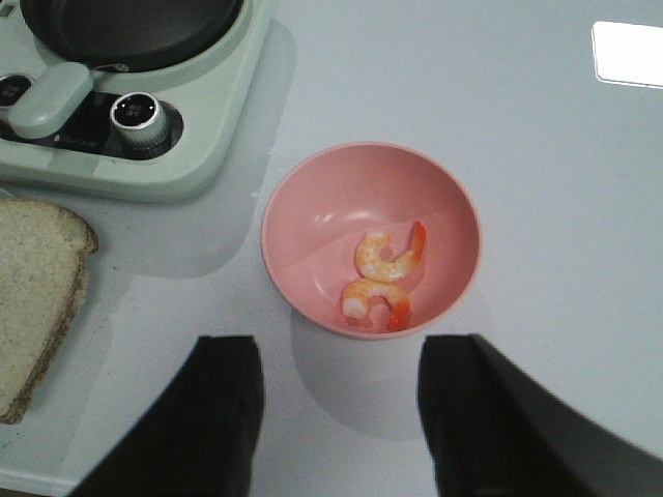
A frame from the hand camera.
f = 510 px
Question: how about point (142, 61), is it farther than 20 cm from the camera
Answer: Yes.

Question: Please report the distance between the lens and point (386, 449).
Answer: 31 cm.

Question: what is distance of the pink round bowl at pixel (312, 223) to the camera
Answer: 35 cm.

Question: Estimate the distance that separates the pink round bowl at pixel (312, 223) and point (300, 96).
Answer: 14 cm.

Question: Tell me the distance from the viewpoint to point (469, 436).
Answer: 8 cm.

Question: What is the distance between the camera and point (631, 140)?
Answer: 41 cm.

